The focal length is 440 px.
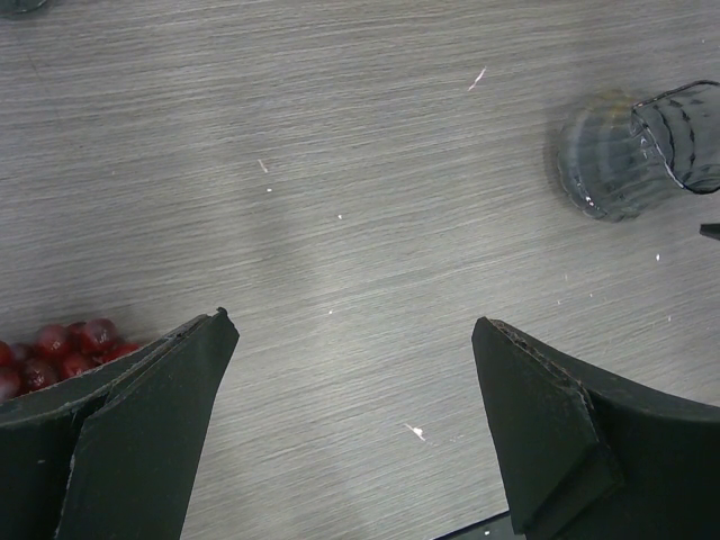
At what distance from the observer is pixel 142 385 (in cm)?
9.1

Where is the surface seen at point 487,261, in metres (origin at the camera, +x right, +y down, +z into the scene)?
(0.106, -0.009, 0.370)

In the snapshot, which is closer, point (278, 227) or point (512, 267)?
point (278, 227)

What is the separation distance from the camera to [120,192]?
299 mm

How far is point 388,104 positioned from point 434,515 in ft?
1.125

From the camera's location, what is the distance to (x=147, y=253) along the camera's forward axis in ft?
1.005

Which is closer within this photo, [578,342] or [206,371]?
[206,371]

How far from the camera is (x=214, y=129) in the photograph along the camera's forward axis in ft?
1.019

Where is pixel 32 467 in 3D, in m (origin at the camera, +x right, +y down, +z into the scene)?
(-0.045, 0.027, 0.060)

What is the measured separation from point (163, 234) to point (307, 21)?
0.186 metres

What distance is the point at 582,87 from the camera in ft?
1.241

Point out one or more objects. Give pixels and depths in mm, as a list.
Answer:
- dripper (631, 152): 307 mm

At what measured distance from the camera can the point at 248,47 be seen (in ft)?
1.023

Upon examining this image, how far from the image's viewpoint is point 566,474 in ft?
0.284

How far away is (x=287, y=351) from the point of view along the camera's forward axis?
0.335 metres

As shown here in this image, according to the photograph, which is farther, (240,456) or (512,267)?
(512,267)

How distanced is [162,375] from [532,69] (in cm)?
37.9
